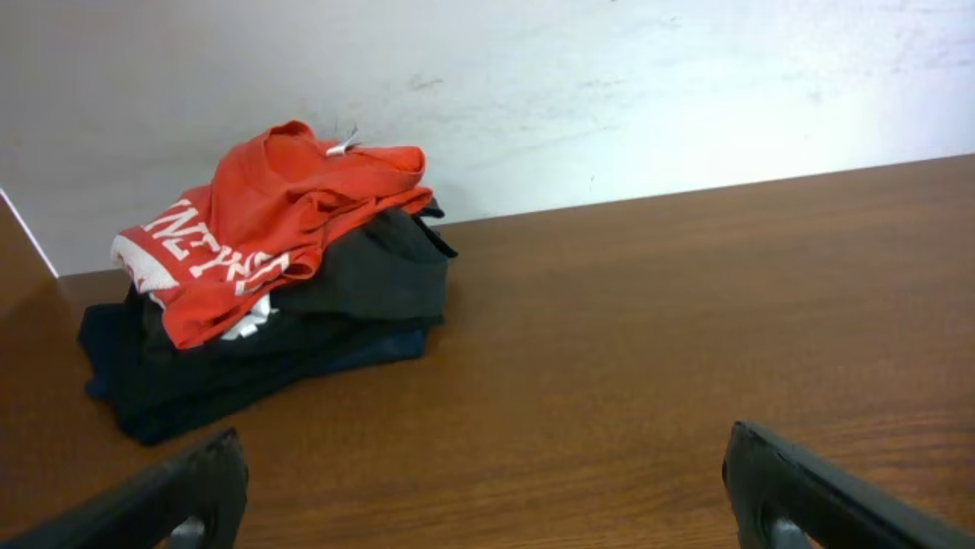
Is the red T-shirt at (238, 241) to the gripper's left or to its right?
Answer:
Left
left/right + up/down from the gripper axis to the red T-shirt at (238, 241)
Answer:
Left by 19.5cm, then down by 7.2cm
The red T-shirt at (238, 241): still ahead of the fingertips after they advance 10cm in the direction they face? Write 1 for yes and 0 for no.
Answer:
1
